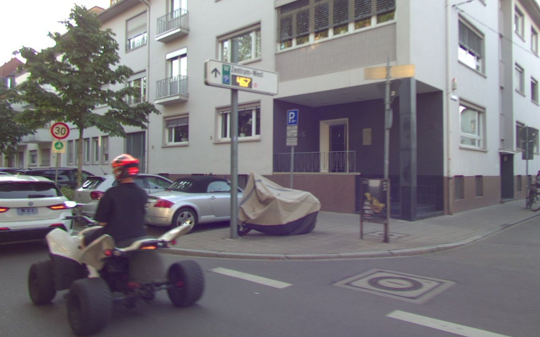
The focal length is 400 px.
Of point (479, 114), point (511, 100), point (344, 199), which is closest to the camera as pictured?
point (344, 199)

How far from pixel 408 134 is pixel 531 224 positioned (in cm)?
457

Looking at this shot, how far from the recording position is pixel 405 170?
13.8m

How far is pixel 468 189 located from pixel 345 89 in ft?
19.7

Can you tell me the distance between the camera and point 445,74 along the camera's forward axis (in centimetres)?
1309

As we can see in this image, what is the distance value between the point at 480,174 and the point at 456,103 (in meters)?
3.56

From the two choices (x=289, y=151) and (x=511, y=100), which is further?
(x=511, y=100)

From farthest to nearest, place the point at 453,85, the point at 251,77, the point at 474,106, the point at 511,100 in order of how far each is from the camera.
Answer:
1. the point at 511,100
2. the point at 474,106
3. the point at 453,85
4. the point at 251,77

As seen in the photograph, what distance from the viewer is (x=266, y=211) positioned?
8.25m

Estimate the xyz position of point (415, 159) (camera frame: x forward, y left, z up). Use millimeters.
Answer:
(11174, -4134, 244)

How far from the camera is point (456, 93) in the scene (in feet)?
45.3

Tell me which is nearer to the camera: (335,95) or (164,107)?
(335,95)

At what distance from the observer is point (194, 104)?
18145 millimetres

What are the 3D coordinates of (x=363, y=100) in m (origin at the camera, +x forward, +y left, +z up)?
(14.82, -3.53, 2.50)

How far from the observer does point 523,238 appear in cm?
886

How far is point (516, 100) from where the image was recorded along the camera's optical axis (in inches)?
795

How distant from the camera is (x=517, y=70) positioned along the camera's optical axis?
69.6 feet

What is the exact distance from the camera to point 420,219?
11.5 meters

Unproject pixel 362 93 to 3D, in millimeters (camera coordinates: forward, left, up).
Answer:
(13673, -3235, 2531)

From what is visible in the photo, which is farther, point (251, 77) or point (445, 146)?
point (445, 146)

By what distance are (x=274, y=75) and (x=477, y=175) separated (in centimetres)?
1073

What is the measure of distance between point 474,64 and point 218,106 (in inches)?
425

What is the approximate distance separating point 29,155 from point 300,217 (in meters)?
33.7
